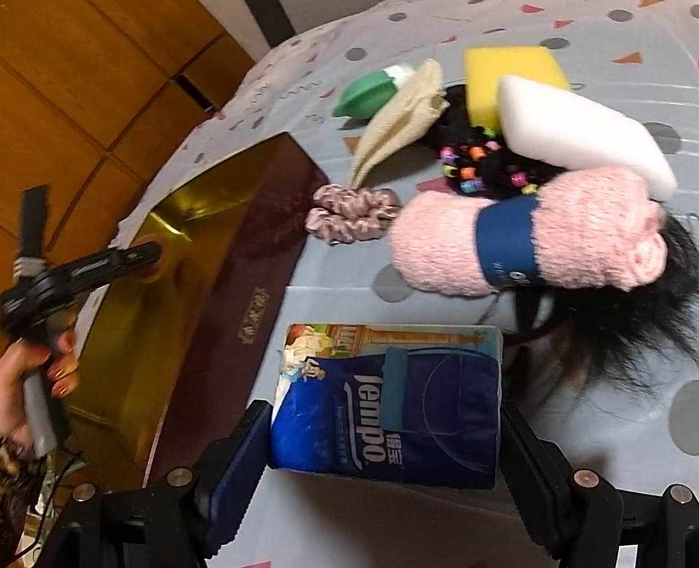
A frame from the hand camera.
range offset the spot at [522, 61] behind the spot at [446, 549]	8.7 centimetres
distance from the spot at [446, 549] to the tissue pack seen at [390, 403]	7.8 centimetres
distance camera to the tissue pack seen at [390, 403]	9.7 centimetres
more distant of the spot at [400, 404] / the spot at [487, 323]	the spot at [487, 323]
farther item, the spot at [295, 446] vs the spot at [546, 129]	the spot at [546, 129]
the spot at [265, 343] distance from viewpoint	22.1 centimetres
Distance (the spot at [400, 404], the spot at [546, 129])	13.0 centimetres
